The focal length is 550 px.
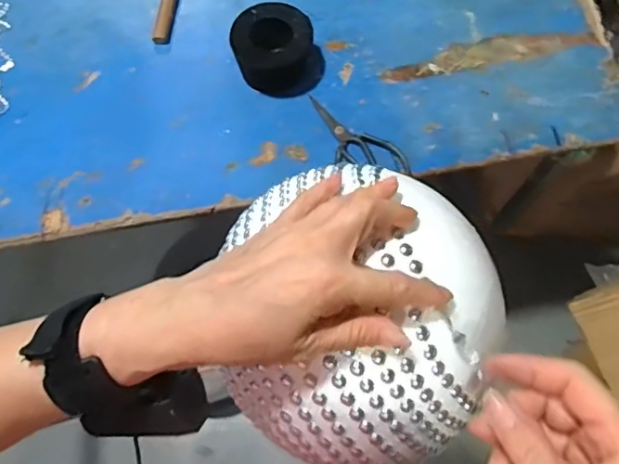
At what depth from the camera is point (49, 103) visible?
81.5 cm

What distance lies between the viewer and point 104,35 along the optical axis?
33.56 inches

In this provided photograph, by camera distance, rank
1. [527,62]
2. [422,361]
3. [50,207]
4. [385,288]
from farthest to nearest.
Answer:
[527,62]
[50,207]
[422,361]
[385,288]

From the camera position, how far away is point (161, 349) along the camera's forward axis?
28.3 cm

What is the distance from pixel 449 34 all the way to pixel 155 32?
46.7 centimetres

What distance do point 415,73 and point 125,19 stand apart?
479mm

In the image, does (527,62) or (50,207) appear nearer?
(50,207)

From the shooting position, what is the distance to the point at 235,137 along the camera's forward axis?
777 millimetres

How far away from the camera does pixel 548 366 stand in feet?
0.99

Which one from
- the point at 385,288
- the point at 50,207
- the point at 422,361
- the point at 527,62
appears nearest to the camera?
the point at 385,288

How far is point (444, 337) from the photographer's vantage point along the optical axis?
324 mm

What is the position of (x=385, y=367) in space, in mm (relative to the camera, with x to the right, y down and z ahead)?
(39, 69, 318)

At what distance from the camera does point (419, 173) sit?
747 mm

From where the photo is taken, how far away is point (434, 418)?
1.107 ft

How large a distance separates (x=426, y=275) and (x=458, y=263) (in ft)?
0.09

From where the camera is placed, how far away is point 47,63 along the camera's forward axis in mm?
841

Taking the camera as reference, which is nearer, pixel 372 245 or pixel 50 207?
pixel 372 245

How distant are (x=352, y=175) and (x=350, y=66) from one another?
50.5cm

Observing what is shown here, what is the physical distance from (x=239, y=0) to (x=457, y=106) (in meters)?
0.40

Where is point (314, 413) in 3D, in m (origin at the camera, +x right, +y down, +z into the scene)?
(0.001, 0.098, 0.334)

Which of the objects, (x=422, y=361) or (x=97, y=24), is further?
(x=97, y=24)

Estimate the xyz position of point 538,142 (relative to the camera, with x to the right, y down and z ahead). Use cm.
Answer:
(31.0, -12.8, 77.5)
